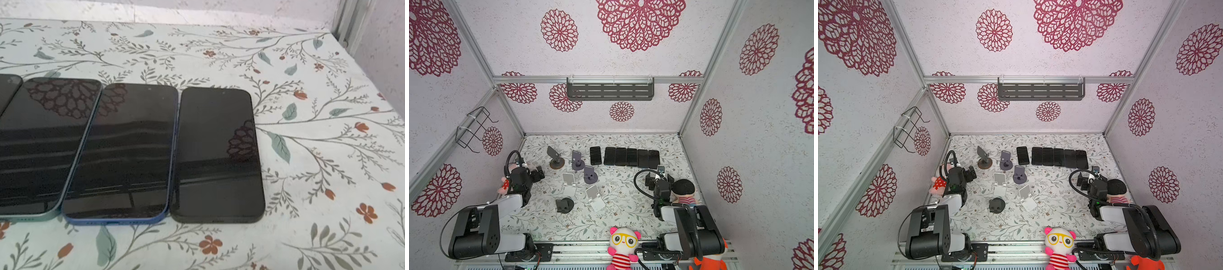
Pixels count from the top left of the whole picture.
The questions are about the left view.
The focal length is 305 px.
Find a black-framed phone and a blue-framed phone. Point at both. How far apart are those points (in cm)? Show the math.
Black-framed phone: at (217, 153), depth ≈ 26.1 cm
Blue-framed phone: at (121, 151), depth ≈ 24.9 cm
Difference across the image ≈ 7.7 cm
Depth difference = 26.1 - 24.9 = 1.2 cm
Distance = √(difference across the image² + depth difference²) = √(7.7² + 1.2²) = 7.8 cm
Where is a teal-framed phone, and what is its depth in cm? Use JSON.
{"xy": [24, 145], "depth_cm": 24.0}
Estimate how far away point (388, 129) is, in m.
0.324
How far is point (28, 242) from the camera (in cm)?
19.6
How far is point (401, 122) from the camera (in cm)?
33.5
